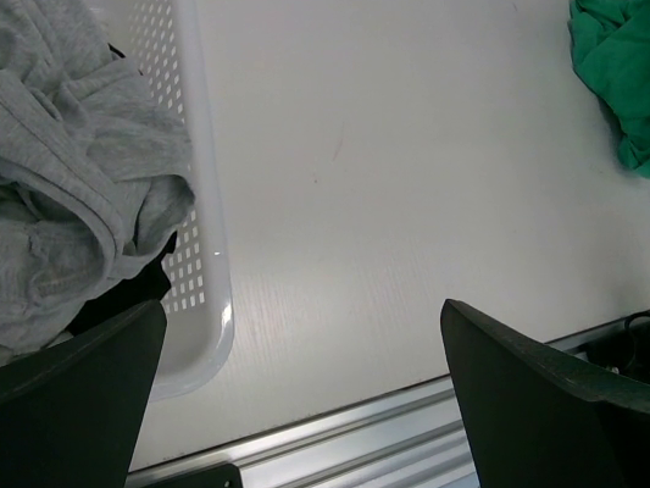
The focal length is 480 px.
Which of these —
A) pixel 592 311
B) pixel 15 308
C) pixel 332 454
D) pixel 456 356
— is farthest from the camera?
pixel 592 311

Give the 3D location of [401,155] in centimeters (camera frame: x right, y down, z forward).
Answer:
(7.9, -9.1, 50.0)

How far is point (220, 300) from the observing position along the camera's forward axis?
28.1 centimetres

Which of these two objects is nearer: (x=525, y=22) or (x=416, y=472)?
(x=416, y=472)

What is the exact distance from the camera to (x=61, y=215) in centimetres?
23.6

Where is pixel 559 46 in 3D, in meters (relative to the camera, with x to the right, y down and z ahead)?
(0.314, -0.265, 0.655)

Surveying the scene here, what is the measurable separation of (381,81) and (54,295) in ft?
1.293

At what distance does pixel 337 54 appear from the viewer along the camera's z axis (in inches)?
19.45

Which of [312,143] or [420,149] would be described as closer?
[312,143]

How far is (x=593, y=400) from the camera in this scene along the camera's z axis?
0.073 metres

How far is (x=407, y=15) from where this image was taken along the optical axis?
21.60 inches

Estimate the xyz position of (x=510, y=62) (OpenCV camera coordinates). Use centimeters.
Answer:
(23.0, -22.5, 60.5)

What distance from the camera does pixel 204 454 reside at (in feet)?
1.159

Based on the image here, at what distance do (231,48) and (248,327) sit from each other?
25.7 cm

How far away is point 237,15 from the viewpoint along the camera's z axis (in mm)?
454

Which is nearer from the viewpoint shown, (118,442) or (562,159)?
(118,442)

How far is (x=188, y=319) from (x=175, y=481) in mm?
127

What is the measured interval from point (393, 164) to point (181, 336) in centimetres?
28.6

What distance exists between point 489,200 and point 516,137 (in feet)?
0.329

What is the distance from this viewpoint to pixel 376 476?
1.335 ft

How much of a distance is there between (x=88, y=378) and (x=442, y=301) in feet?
1.375

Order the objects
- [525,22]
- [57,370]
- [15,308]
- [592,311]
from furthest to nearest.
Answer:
[525,22] → [592,311] → [15,308] → [57,370]

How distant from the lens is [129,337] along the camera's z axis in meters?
0.119
